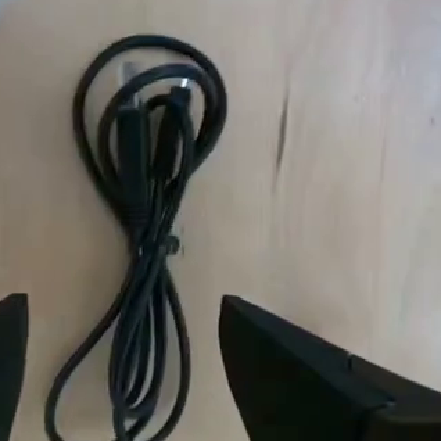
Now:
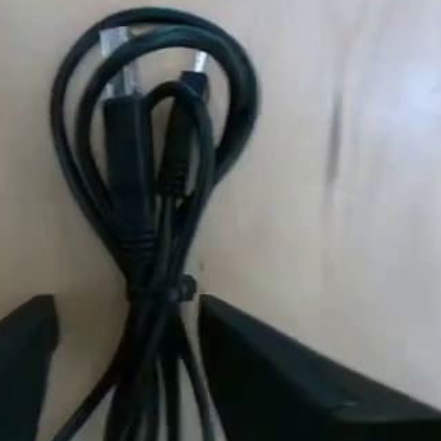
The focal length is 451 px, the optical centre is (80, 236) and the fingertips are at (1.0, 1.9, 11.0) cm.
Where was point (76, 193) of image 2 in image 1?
[91, 175]
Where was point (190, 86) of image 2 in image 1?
[177, 99]
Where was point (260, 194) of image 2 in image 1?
[226, 174]
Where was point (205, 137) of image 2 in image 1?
[188, 135]
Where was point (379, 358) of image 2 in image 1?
[307, 296]
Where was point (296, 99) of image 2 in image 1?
[254, 97]
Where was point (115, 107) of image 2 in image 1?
[126, 118]
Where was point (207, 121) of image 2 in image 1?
[189, 123]
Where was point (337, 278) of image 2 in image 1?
[280, 237]
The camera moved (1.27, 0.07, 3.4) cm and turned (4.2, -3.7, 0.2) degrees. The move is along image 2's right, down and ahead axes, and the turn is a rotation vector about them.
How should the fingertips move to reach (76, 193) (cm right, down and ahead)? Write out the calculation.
In image 1: (91, 175)
Lens distortion: small
Without the rotation = (91, 175) rotated by (-4.2, 3.7, -0.2) degrees = (120, 208)
Shift in x = 120 − 76 = 44 px
Pixels from centre = 120 − 80 = 40 px
Depth = (focal length × move right − pixels from centre × move ahead) / shift = (451 × 1.27 − 40 × 3.4) / 44 = (572.77 − 136) / 44 = 436.77 / 44 = 9.9 cm
Right of the camera = (x − centre x) × depth / focal length = (76 − 80) × 9.9 / 451 = -0.1 cm
Down from the camera = (y − centre y) × depth / focal length = (193 − 236) × 9.9 / 451 = -0.9 cm
From the fingertips = (right, down, depth) − fingertips = (-0.1, -0.9, 9.9) − (1.0, 1.9, 11.0) = (-1.1, -2.8, -1.1) cm
If I closed now, would that point be between the fingertips? no
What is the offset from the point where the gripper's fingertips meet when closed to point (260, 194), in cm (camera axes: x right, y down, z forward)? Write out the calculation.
In image 1: (226, 174)
Lens distortion: small
Without the rotation = (226, 174) rotated by (-4.2, 3.7, -0.2) degrees = (258, 206)
Shift in y = 206 − 194 = 12 px
Pixels from centre = 206 − 236 = -30 px
Depth = (focal length × move down − pixels from centre × move ahead) / shift = (451 × 0.07 − (-30) × 3.4) / 12 = (31.57 − (-102)) / 12 = 133.57 / 12 = 11.1 cm
Right of the camera = (x − centre x) × depth / focal length = (260 − 80) × 11.1 / 451 = 4.4 cm
Down from the camera = (y − centre y) × depth / focal length = (194 − 236) × 11.1 / 451 = -1.0 cm
From the fingertips = (right, down, depth) − fingertips = (4.4, -1.0, 11.1) − (1.0, 1.9, 11.0) = (3.4, -2.9, 0.1) cm
If I closed now, would that point be between the fingertips? no
